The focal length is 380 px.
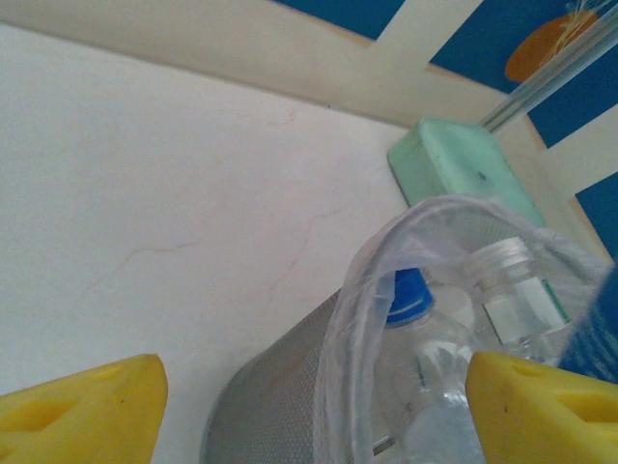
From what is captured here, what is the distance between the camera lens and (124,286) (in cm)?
37.7

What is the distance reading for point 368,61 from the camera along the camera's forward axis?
25.85 inches

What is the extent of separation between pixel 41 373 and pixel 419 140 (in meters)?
0.59

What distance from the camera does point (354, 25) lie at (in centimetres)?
58.7

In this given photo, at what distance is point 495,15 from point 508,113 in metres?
0.27

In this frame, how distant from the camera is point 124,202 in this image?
418mm

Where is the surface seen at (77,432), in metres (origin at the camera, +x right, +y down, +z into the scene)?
(-0.038, 0.033, 0.062)

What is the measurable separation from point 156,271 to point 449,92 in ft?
2.18

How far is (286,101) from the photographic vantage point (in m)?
0.64

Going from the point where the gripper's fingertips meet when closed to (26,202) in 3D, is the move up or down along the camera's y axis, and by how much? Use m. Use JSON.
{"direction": "up", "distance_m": 0.063}

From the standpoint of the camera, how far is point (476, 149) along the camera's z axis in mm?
699

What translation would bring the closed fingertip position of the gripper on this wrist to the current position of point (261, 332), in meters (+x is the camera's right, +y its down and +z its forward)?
(-0.056, 0.078, 0.331)

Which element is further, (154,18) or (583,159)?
(583,159)

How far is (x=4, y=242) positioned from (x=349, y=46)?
1.773 feet

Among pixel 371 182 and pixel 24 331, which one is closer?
pixel 24 331

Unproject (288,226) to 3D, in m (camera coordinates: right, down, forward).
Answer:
(-0.029, -0.006, 0.515)

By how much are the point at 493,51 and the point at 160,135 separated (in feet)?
2.00

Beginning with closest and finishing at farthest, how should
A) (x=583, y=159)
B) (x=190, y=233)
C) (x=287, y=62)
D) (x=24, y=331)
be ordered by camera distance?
(x=24, y=331), (x=190, y=233), (x=287, y=62), (x=583, y=159)

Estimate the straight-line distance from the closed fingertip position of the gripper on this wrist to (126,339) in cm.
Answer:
32.2

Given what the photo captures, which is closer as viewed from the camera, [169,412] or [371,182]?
[169,412]

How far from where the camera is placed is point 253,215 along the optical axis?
1.625ft

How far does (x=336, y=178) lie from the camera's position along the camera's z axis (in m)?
0.61

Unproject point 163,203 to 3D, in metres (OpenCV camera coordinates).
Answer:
(-0.170, -0.033, 0.441)

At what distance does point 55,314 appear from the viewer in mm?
337

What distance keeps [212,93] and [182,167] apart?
0.16m

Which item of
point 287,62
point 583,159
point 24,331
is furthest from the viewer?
point 583,159

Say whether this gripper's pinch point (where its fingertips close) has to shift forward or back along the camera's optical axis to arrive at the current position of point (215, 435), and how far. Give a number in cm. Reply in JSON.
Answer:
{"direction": "forward", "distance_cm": 23.0}
